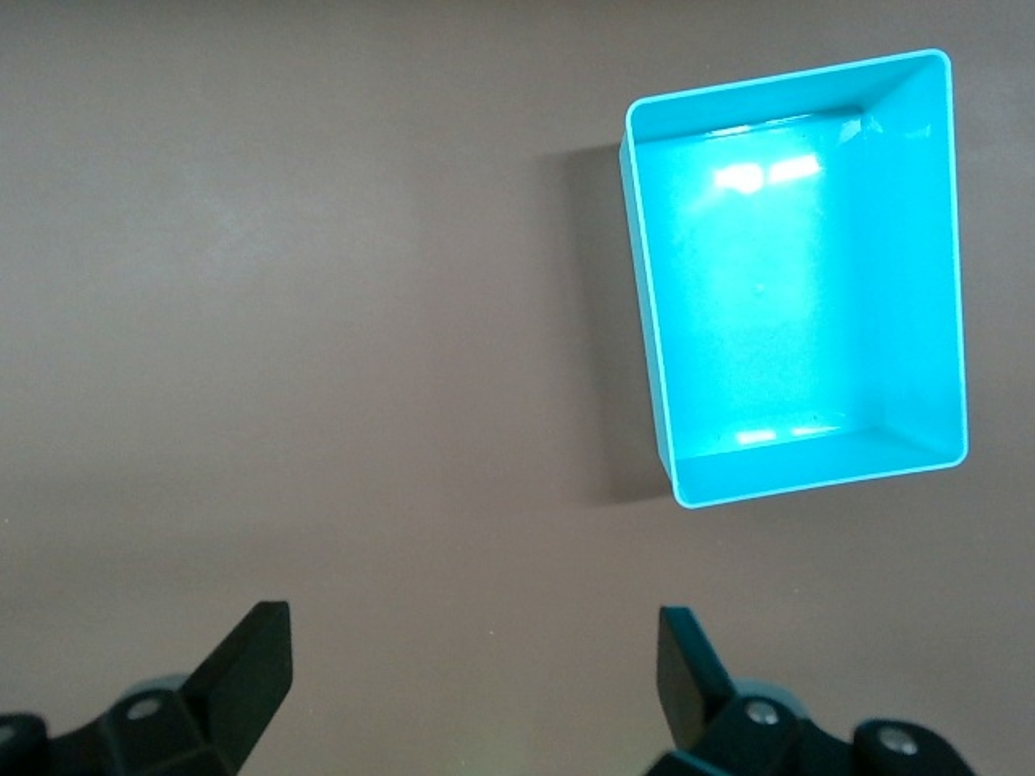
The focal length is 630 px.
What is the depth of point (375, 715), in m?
0.655
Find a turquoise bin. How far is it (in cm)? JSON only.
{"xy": [793, 198], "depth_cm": 57.6}
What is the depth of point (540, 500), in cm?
62.0
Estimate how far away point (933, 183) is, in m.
0.496
